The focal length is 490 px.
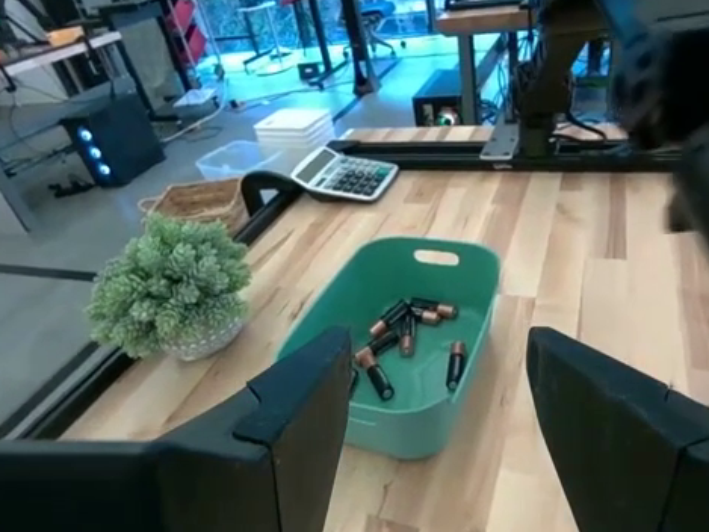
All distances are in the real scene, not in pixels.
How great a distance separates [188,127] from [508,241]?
428.1 centimetres

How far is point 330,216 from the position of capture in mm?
745

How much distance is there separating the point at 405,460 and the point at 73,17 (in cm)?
437.9

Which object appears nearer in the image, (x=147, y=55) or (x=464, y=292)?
(x=464, y=292)

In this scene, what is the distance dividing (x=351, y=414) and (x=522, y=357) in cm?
18.2

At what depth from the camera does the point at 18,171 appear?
338.2 centimetres

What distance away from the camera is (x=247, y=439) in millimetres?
61

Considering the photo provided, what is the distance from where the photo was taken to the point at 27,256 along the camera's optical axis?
2.987 meters

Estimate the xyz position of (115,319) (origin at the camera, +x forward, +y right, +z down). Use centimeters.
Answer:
(46.8, -21.8, 4.9)

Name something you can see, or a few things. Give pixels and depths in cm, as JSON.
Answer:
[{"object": "small potted plant", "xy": [174, 287], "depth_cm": 46.8}, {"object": "grey calculator", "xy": [346, 173], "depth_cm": 80.9}]

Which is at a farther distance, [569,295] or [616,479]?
[569,295]

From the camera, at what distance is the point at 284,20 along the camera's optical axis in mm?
4814

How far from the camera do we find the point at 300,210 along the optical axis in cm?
78.4

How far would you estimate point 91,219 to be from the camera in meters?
3.251

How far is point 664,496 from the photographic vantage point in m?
0.058

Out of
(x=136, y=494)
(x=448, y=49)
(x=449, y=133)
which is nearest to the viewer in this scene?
(x=136, y=494)

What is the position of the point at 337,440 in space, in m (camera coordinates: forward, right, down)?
(0.094, -0.003, 0.034)

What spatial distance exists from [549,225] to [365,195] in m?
0.280
